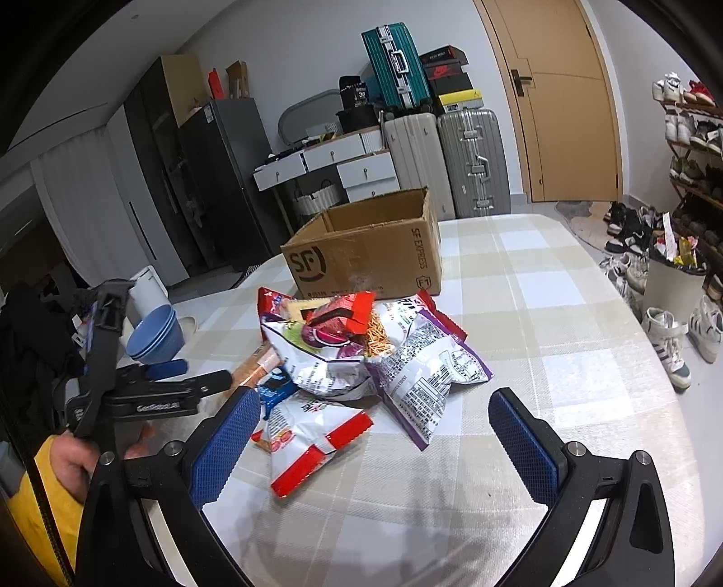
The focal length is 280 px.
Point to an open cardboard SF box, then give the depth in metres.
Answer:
[366, 253], 0.339 metres

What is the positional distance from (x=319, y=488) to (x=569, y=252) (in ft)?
1.482

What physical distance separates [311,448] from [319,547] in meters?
0.081

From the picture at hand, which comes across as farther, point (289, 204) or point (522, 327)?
point (289, 204)

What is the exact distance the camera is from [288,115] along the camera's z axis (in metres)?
1.841

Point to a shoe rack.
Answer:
[692, 149]

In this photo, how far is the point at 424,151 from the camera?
4.857ft

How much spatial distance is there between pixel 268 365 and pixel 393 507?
177mm

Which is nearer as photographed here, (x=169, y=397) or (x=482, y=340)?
(x=169, y=397)

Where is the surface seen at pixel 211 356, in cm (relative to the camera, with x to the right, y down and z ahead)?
(-25.4, 6.8, 38.0)

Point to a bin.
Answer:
(669, 289)

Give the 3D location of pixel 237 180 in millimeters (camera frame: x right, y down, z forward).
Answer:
(-1086, -1058, 1843)

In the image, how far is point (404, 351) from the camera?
22.4 centimetres

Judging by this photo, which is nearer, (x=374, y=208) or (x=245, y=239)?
(x=374, y=208)

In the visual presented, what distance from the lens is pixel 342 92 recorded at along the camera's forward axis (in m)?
1.395

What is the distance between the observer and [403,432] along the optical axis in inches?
8.36

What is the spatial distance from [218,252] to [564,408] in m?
2.995

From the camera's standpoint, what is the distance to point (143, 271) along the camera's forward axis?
0.828 meters

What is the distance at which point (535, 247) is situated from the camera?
0.386m

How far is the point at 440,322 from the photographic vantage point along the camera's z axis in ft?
0.872
